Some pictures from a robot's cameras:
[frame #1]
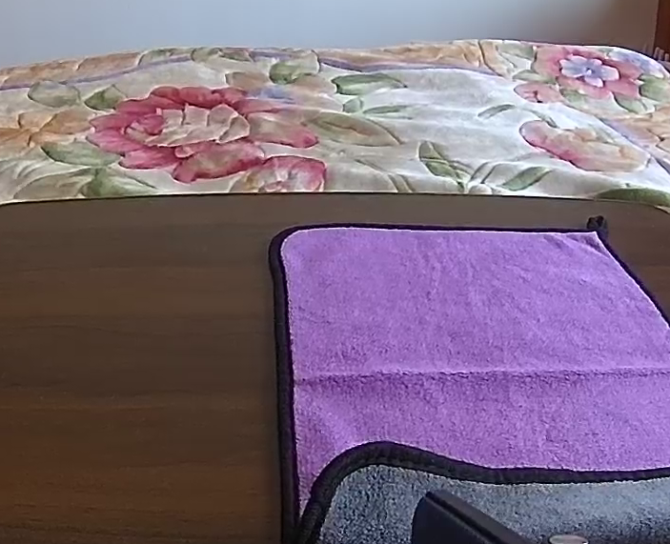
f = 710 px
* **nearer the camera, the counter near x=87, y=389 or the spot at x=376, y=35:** the counter near x=87, y=389
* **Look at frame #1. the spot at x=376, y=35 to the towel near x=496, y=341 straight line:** 149.7 centimetres
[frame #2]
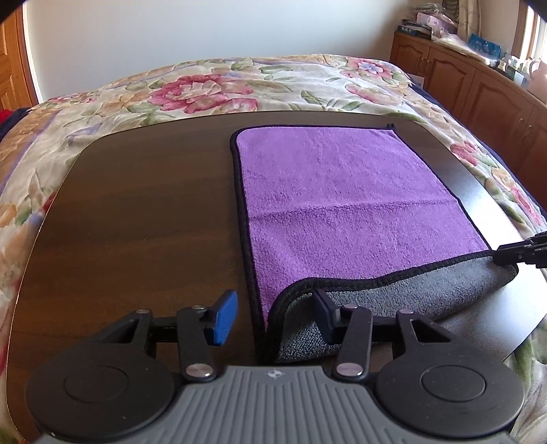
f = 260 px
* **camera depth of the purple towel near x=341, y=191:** 27.3 centimetres
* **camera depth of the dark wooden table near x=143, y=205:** 24.9 centimetres
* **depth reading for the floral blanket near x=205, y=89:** 54.4 centimetres
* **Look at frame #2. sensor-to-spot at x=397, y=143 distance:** 36.9 centimetres
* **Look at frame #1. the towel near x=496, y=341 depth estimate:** 44.9 centimetres
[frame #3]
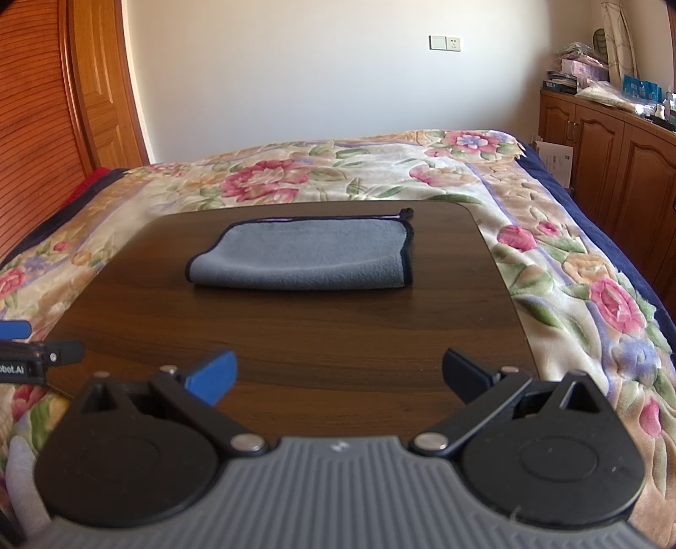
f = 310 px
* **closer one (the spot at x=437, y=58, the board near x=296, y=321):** the board near x=296, y=321
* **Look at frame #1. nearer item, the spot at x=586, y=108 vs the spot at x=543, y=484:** the spot at x=543, y=484
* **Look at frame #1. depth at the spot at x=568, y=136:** 83.6 centimetres
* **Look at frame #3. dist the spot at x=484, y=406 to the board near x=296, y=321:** 28.1 centimetres
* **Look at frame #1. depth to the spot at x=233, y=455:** 35.3 centimetres
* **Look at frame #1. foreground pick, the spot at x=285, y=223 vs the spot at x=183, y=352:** the spot at x=183, y=352
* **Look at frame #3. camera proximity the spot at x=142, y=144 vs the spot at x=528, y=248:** the spot at x=528, y=248
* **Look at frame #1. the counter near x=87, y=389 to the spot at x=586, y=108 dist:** 83.6 centimetres
